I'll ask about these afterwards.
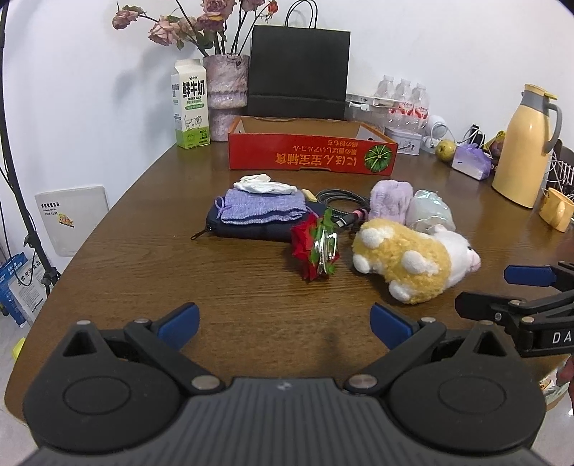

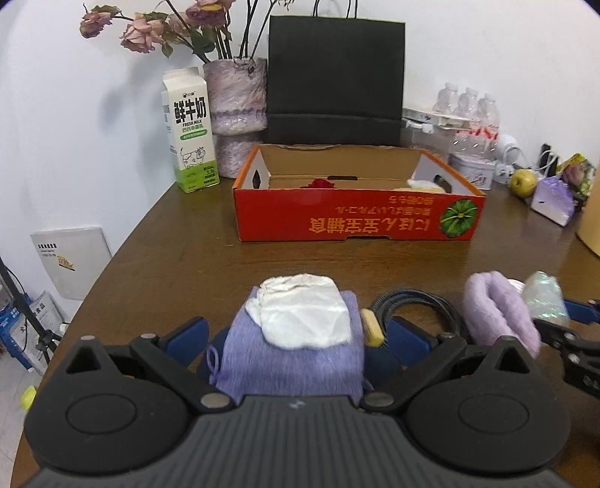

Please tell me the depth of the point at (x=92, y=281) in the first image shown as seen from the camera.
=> About 9.0 inches from the camera.
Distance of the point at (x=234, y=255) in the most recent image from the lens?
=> About 12.9 inches from the camera.
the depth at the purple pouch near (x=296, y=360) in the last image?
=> Approximately 6.6 inches.
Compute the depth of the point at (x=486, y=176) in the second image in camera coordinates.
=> That's 20.2 inches.
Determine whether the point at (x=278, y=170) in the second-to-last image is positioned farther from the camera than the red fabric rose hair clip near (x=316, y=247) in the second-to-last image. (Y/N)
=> Y.
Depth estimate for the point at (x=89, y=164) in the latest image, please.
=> 23.8 inches or so.
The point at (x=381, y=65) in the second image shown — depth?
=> Looks like 16.2 inches.
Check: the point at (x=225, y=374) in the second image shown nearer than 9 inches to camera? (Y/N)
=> Y.
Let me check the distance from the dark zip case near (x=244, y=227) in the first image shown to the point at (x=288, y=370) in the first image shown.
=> About 6.4 inches, straight-line.
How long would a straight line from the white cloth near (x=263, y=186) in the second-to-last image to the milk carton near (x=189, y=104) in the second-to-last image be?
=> Roughly 16.5 inches.
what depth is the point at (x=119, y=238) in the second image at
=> That's 29.4 inches.
